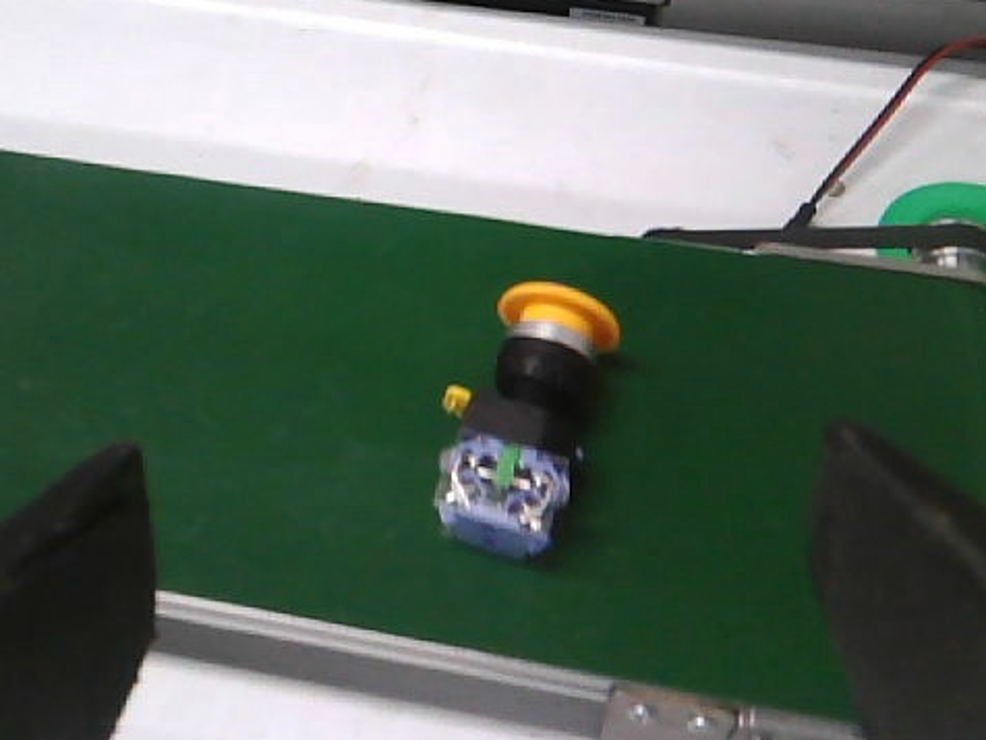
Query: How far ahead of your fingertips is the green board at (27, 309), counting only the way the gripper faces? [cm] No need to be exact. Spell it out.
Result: Twenty-one centimetres
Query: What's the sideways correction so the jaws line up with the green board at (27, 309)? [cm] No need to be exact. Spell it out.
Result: Fifteen centimetres left
